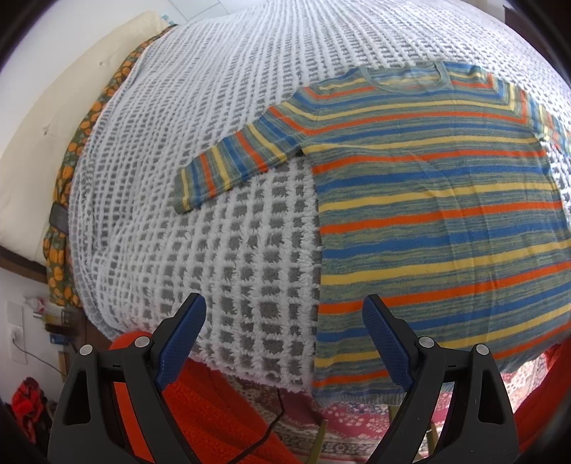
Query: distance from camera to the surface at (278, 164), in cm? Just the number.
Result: 30
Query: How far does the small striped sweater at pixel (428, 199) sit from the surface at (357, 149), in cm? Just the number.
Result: 10
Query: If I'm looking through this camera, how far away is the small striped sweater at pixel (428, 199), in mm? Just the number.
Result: 195
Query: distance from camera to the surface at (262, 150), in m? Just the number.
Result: 0.31
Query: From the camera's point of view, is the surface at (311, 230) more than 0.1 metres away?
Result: Yes
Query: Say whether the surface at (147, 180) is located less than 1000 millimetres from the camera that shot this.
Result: Yes
